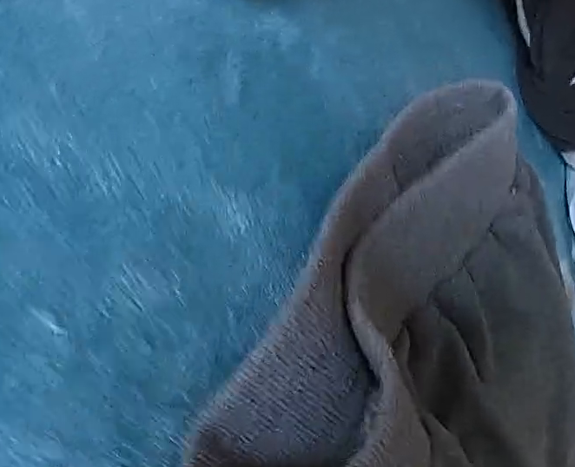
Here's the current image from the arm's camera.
(1) How much distance separates the camera from the point at (143, 261), in cm?
Solution: 13.0 centimeters
(2) Looking at this photo, what's the depth of the point at (387, 110), in cm?
Solution: 22.6 centimeters
(3) Work out how far the point at (190, 177) is from the camera's viewpoint. Report lengths in cm.
Solution: 14.5 centimeters
(4) Report the depth value at the point at (82, 312). Report lengths in cm.
Solution: 11.6 centimeters
(5) How much depth separates the point at (11, 253) from the point at (346, 20), in cm?
Solution: 11.2 centimeters
